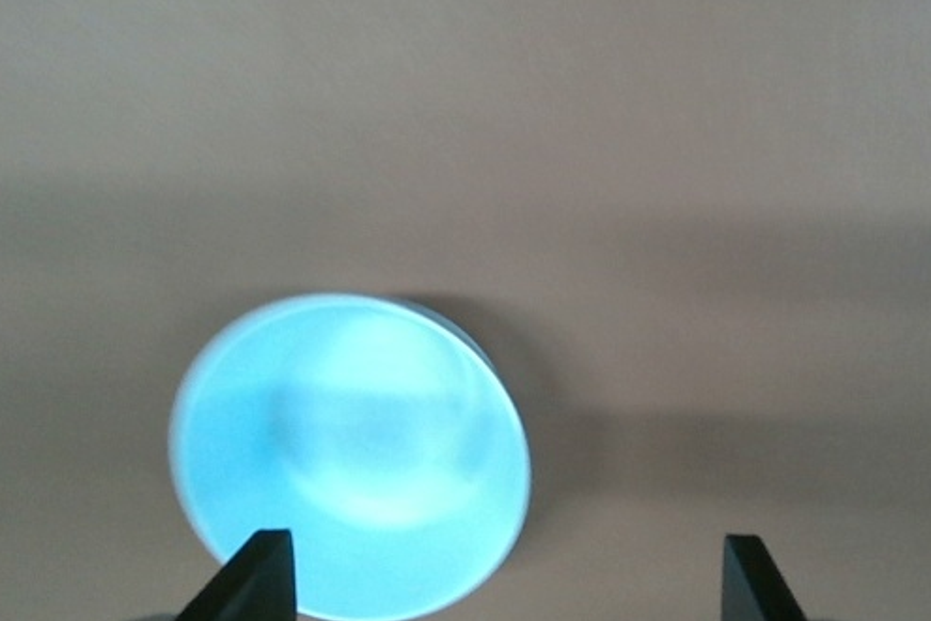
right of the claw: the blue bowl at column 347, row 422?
No.
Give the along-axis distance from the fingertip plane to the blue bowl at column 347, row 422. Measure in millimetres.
116 millimetres from the fingertips.
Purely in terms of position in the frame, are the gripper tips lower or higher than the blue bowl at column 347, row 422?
The gripper tips are lower in the frame.
